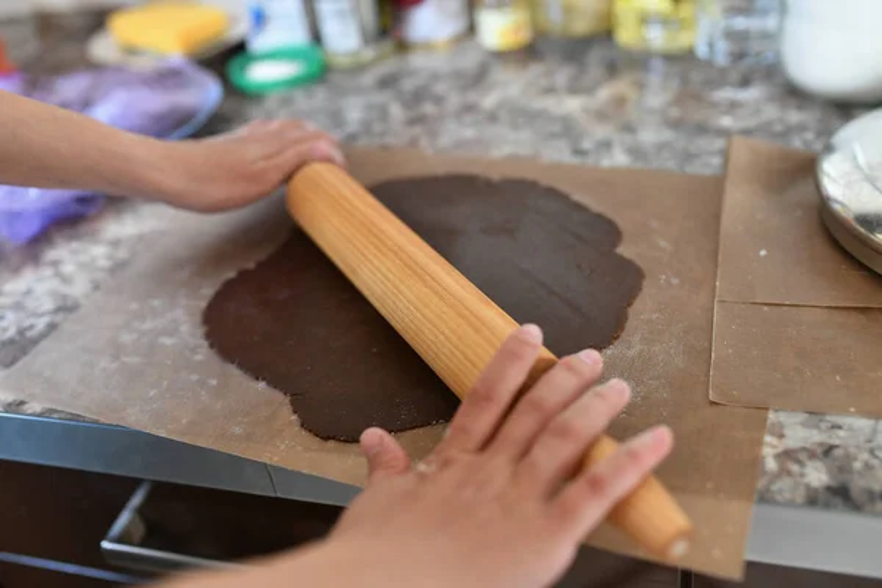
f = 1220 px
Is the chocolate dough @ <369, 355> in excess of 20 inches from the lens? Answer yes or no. yes
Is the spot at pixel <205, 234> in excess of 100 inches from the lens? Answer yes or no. no
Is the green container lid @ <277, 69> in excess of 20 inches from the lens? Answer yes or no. yes
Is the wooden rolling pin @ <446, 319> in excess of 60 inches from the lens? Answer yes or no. no
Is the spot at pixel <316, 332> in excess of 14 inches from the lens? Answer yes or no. yes
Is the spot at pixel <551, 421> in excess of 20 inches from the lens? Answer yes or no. yes
